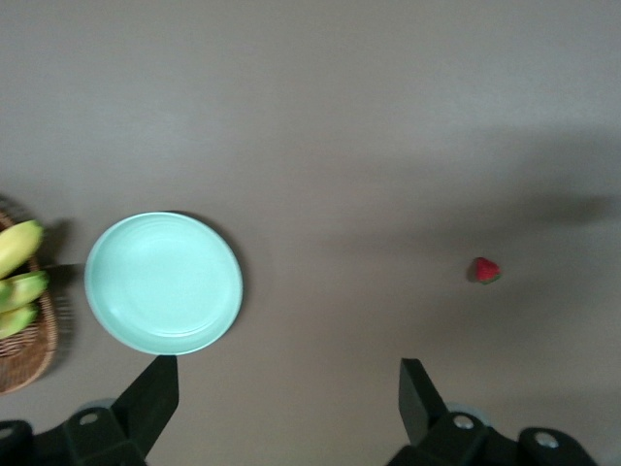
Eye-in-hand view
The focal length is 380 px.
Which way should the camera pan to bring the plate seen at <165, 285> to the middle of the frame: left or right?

Left.

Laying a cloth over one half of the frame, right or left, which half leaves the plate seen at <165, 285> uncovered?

Right.

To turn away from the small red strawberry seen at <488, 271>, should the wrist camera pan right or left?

Left.

